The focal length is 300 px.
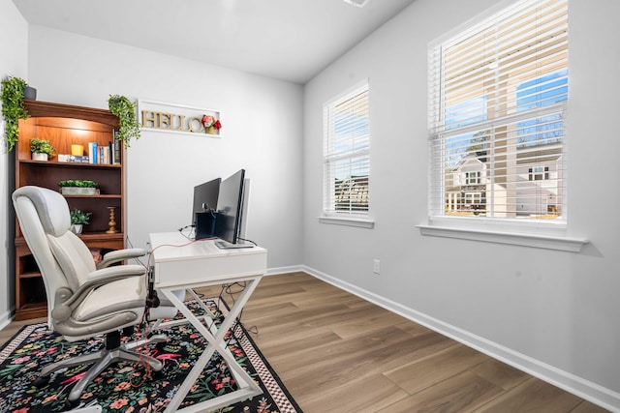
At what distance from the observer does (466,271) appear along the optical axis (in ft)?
6.95

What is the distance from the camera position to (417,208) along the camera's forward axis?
2.50m

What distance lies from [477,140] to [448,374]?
1.55 metres

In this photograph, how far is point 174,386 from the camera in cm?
162

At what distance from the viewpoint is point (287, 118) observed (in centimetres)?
420

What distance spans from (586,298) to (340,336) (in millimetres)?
1476

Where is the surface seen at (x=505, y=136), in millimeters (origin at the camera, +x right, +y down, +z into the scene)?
(1276, -456, 1944)

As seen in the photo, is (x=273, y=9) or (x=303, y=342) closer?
(x=303, y=342)

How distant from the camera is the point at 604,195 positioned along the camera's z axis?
4.86 feet

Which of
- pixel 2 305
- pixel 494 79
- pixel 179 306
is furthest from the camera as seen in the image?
pixel 2 305

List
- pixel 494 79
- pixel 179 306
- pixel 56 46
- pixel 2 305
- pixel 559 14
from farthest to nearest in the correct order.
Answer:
pixel 56 46
pixel 2 305
pixel 494 79
pixel 559 14
pixel 179 306

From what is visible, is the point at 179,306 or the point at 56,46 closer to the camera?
the point at 179,306

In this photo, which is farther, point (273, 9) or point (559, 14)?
point (273, 9)

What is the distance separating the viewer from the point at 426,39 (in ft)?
7.84

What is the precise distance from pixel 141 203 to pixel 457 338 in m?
3.34

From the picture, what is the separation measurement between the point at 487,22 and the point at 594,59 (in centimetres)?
75

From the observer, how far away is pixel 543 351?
1.70m

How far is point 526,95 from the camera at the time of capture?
1821 millimetres

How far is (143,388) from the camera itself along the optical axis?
1.59m

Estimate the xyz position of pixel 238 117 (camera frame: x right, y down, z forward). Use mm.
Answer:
(-924, -1157, 3861)

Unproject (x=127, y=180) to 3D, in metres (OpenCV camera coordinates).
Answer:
(-2.00, -0.29, 3.26)

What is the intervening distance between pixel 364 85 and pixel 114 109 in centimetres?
250

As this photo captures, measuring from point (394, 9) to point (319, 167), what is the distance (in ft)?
6.31
